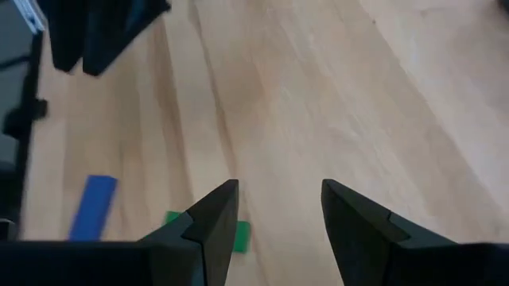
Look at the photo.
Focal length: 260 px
how much to move the arm left or right and up or down so it lines up with the long blue block seen at 87,227
Roughly is fine. Say it as you would aloud.
Answer: left sixteen centimetres, then down ten centimetres
whats the distance gripper tips -> the green block seen at 242,233
Roughly is fine. Say it as you would aloud.
Answer: twelve centimetres
How much more forward travel do the fingers need to be level with the long blue block seen at 87,227? Roughly is fine. Say it as you would aloud.
Answer: ten centimetres
